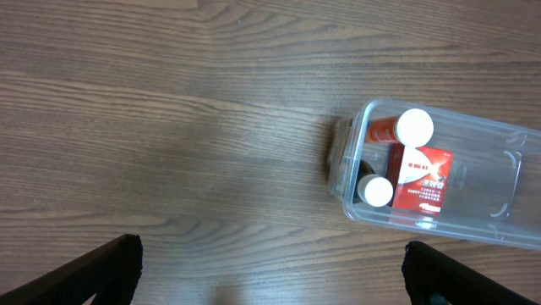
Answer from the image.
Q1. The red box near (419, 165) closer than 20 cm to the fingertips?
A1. No.

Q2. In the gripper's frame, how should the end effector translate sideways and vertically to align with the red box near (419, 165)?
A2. Right: 19.3 cm, down: 9.9 cm.

